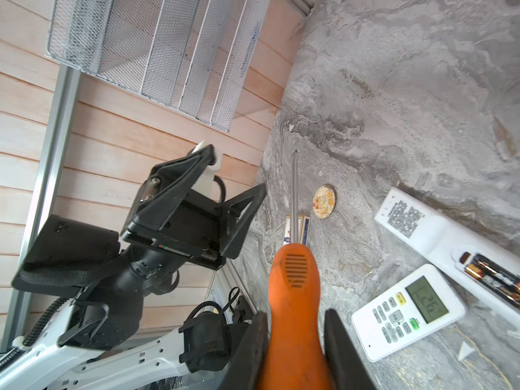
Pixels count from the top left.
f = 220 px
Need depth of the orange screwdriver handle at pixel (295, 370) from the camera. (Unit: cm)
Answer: Estimated at 6.8 centimeters.
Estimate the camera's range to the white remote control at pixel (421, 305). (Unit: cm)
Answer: It's 24.3 centimeters away.
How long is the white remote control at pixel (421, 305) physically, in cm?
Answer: 12.7 centimeters end to end.
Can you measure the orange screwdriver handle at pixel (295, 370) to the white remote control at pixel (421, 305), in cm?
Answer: Estimated: 23.2 centimeters.
